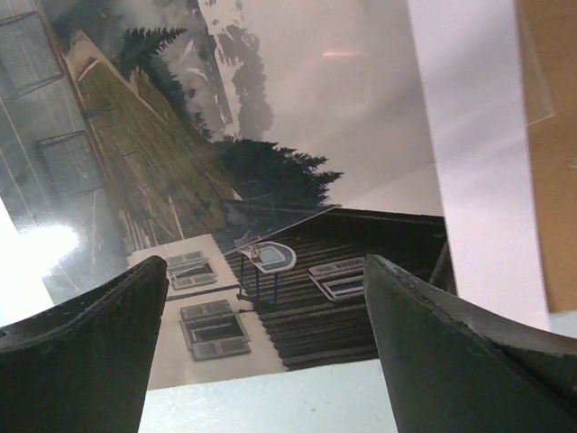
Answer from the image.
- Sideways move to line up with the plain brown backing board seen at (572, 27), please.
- 12.0 cm right.
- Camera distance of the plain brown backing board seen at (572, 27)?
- ~15.0 cm.
